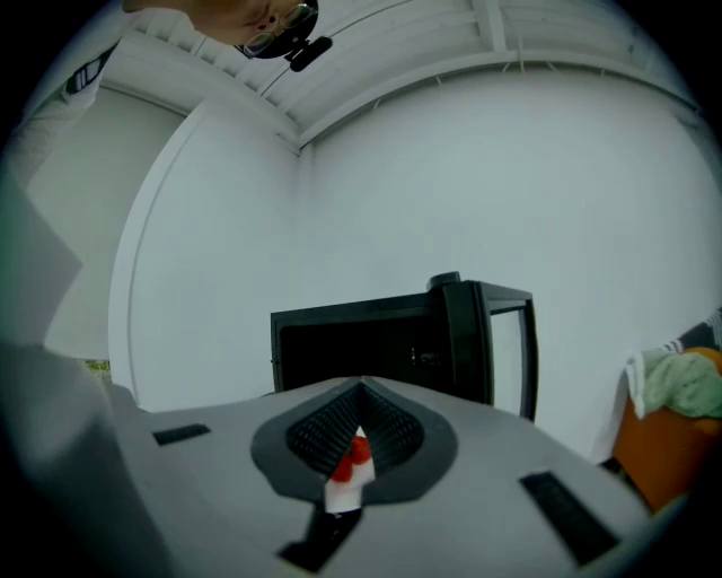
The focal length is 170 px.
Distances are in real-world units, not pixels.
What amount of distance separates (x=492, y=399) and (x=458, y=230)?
0.767 m

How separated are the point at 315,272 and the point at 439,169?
3.142 ft

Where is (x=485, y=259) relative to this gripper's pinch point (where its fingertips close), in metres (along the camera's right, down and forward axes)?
(0.550, -0.193, 0.542)

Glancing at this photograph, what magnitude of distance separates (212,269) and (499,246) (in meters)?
1.384

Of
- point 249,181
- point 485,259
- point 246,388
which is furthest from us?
point 249,181

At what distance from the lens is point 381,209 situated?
3.004 feet

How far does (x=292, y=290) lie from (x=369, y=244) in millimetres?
639

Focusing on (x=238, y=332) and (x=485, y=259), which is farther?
(x=238, y=332)

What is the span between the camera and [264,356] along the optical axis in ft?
2.941

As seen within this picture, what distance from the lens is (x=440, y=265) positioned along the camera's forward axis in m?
0.743

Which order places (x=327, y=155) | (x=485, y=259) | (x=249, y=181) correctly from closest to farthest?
(x=485, y=259)
(x=249, y=181)
(x=327, y=155)

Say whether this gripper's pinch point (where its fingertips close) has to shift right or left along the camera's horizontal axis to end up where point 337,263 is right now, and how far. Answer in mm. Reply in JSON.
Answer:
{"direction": "left", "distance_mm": 138}

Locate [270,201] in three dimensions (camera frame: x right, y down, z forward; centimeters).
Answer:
(-66.8, -65.0, 107.2)

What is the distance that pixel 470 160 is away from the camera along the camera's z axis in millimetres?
691

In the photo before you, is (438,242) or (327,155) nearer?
(438,242)

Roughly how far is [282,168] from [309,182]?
27.9 cm

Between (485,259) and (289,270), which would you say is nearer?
(485,259)

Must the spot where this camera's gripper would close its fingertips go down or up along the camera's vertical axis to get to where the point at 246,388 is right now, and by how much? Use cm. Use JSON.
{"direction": "down", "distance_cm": 48.4}

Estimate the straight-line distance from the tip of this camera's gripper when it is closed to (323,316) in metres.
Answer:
0.207

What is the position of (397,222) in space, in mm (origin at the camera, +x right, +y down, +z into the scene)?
(189, -361, 862)

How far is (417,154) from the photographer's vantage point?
842mm

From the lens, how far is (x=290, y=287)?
114.9 centimetres

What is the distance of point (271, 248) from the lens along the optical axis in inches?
41.41

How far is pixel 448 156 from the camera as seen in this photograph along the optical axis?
2.473ft

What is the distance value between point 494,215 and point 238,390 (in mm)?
1547

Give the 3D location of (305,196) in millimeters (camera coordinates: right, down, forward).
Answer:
(-457, -753, 1232)

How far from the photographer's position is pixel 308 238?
114.8 cm
